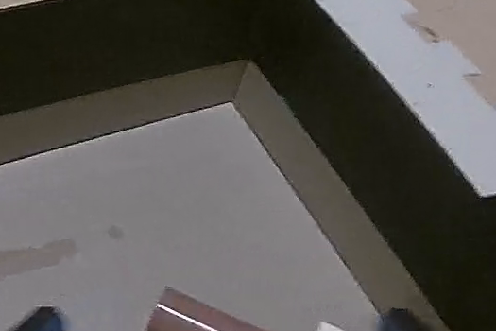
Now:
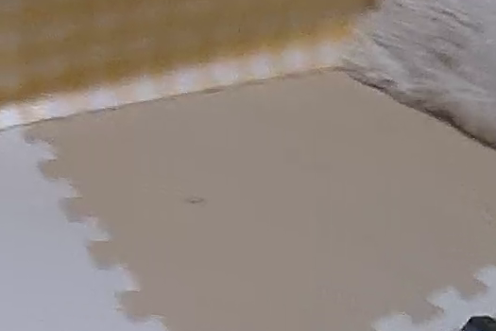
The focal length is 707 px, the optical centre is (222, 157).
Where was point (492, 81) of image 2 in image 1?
out of view
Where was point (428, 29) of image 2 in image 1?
out of view
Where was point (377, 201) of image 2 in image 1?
out of view
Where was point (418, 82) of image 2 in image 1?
out of view
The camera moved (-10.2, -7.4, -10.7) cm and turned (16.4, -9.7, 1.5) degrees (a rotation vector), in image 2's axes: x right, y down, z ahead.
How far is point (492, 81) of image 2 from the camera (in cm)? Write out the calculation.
In image 1: out of view, so can't triangulate
Depth ≈ 56.8 cm
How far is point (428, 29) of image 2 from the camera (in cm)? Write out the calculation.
In image 1: out of view, so can't triangulate
Depth ≈ 60.1 cm
